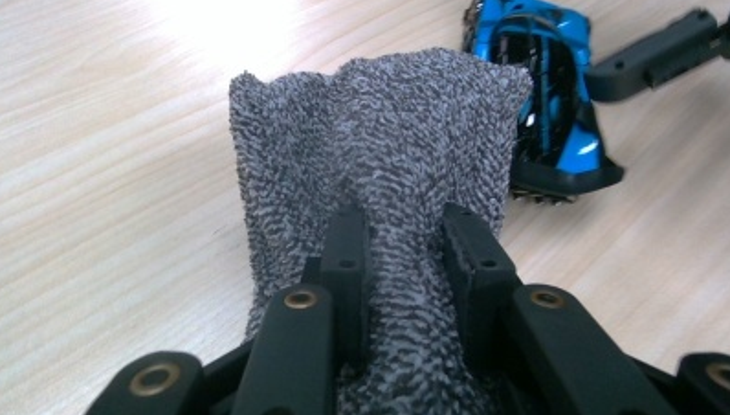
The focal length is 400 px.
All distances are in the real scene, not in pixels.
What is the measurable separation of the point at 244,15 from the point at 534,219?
195 millimetres

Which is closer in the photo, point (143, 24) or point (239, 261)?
point (239, 261)

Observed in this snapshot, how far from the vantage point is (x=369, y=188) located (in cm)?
8.4

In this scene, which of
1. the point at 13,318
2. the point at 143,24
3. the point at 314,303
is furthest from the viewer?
the point at 143,24

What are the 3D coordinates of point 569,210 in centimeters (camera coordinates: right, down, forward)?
(9.9, 0.1, 19.2)

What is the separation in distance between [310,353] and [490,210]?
0.061 m

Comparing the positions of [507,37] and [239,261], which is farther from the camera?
[507,37]

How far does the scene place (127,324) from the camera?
149 mm

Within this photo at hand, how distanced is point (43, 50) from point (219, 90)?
94mm

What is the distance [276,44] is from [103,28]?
93 mm

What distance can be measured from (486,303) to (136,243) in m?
0.151

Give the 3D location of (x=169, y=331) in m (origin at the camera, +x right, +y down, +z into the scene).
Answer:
(-0.074, 0.047, 0.150)

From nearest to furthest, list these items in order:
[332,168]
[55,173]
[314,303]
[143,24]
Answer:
1. [314,303]
2. [332,168]
3. [55,173]
4. [143,24]

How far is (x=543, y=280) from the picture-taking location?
0.174 metres

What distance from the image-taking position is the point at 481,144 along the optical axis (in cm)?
9.8

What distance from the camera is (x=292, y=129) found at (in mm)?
104

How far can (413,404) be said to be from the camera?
0.062 metres

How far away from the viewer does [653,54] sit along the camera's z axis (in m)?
0.143

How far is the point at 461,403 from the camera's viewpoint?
6.4 cm

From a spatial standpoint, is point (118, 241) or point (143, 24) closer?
point (118, 241)

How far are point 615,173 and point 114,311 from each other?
20.5 cm

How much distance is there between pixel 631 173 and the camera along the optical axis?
206 millimetres

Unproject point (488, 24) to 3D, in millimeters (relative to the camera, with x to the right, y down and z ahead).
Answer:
(66, -97, 212)
